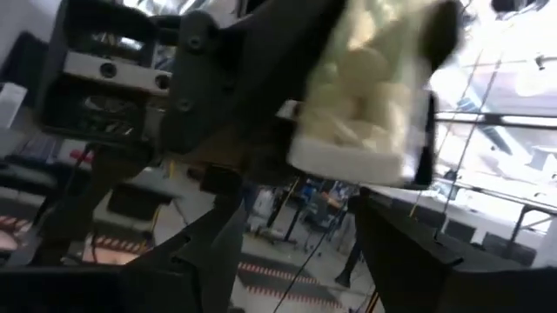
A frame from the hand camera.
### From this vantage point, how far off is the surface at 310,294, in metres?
3.798 metres or so.

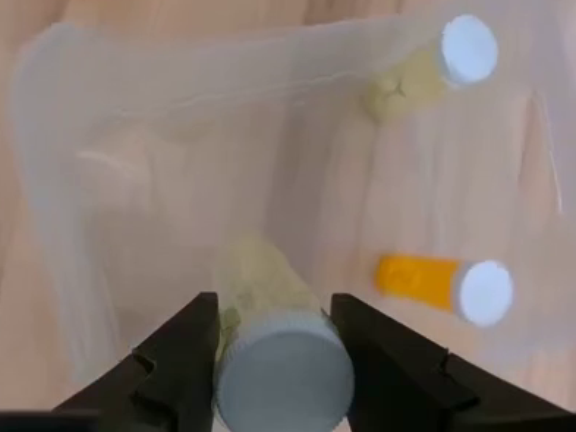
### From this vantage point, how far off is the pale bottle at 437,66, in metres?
0.210 metres or so.

